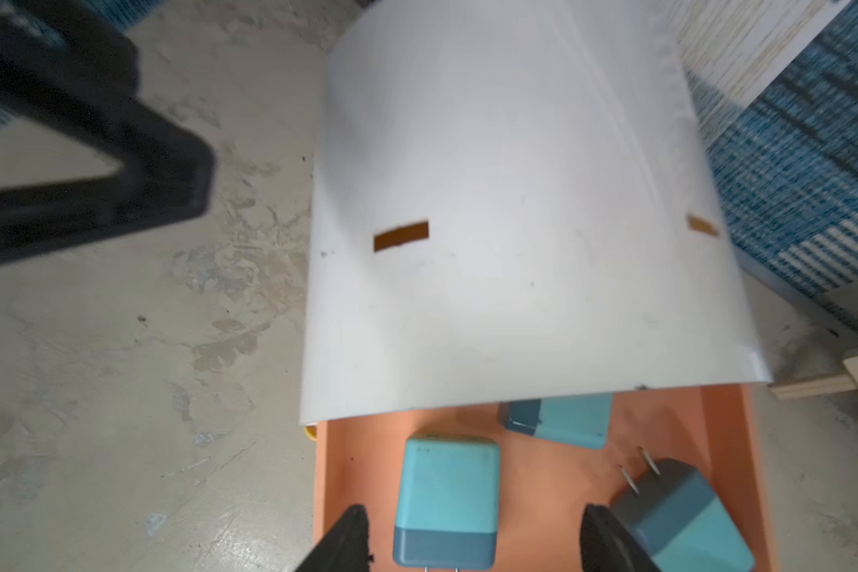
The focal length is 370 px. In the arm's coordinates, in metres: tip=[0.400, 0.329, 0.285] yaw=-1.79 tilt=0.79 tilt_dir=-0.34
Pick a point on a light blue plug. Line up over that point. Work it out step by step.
Light blue plug: at (448, 489)
Spot straight below the gripper: (463, 502)
Gap right in the image ≈ -0.007 m
Gap up in the image ≈ 0.005 m
Image right, in the arm's axes = (cos(yaw), sin(yaw)) = (cos(-1.79), sin(-1.79)) = (-0.217, -0.976)
Image up, in the arm's axes = (-sin(yaw), cos(yaw)) = (0.976, -0.217)
Move = gap right × image right + gap up × image up = -0.007 × (-0.217, -0.976) + 0.005 × (0.976, -0.217) = (0.006, 0.006) m
Goal = tip + move = (0.400, 0.329) + (0.006, 0.006) = (0.406, 0.335) m
Length of the move = √(0.006² + 0.006²) = 0.008 m
Lined up to begin with (within 0.02 m)? 0.008 < 0.02, so yes
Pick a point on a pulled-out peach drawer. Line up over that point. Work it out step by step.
Pulled-out peach drawer: at (549, 495)
Spot straight below the gripper: (463, 502)
Gap right in the image ≈ 0.043 m
Gap up in the image ≈ 0.000 m
Image right, in the arm's axes = (cos(yaw), sin(yaw)) = (cos(-1.79), sin(-1.79)) = (-0.217, -0.976)
Image up, in the arm's axes = (-sin(yaw), cos(yaw)) = (0.976, -0.217)
Move = gap right × image right + gap up × image up = 0.043 × (-0.217, -0.976) + 0.000 × (0.976, -0.217) = (-0.009, -0.042) m
Goal = tip + move = (0.400, 0.329) + (-0.009, -0.042) = (0.391, 0.287) m
Length of the move = √((-0.009)² + (-0.042)²) = 0.043 m
Lined up to begin with (within 0.02 m)? 0.043 ≥ 0.02, so no
